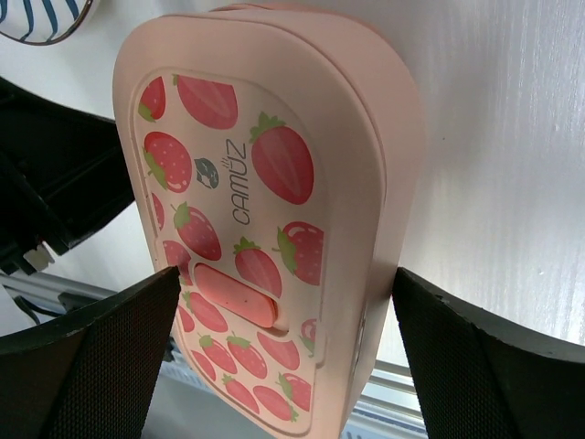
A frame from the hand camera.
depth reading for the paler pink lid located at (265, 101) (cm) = 9.1
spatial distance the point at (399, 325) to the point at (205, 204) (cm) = 8.7
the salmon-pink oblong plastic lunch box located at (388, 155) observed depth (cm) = 9.2
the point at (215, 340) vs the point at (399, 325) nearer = point at (399, 325)
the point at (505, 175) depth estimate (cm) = 16.5
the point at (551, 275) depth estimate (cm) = 18.0
